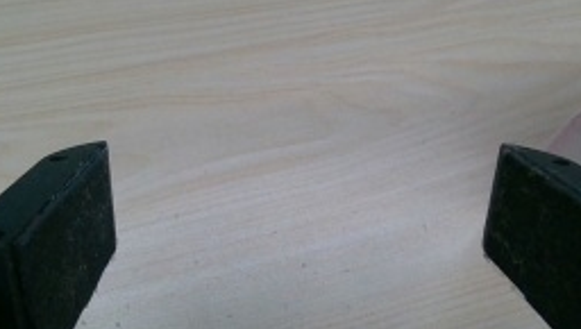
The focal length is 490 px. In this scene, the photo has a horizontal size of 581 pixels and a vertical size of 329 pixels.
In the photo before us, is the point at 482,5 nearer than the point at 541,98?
No

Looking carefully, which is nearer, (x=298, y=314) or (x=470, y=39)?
(x=298, y=314)

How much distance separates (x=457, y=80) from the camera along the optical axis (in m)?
0.223

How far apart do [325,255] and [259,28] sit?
12.0 centimetres

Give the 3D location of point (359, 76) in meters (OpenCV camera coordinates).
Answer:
(0.030, -0.039, 0.221)

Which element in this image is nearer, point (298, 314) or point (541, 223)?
point (541, 223)

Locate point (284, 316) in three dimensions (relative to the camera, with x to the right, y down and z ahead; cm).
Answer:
(-0.2, 4.8, 15.5)

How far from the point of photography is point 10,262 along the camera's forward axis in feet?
0.218

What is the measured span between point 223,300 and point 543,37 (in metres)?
0.199

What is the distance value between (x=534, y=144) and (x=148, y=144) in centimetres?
15.5

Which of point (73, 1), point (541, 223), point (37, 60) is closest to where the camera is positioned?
point (541, 223)

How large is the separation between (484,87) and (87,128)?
0.170 m

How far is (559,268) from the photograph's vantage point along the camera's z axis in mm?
87

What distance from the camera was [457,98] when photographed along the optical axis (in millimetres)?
217

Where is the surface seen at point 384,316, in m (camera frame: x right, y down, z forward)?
(0.030, 0.049, 0.158)

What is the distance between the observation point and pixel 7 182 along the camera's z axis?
0.177 metres

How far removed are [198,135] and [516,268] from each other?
0.425ft

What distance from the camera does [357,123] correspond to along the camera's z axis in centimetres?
20.5

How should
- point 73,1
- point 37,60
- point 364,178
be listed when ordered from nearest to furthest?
point 364,178, point 37,60, point 73,1

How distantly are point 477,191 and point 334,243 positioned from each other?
0.060 meters

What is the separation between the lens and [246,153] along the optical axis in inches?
7.57

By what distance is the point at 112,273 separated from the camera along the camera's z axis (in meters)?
0.160

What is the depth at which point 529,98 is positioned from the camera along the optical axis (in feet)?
0.721
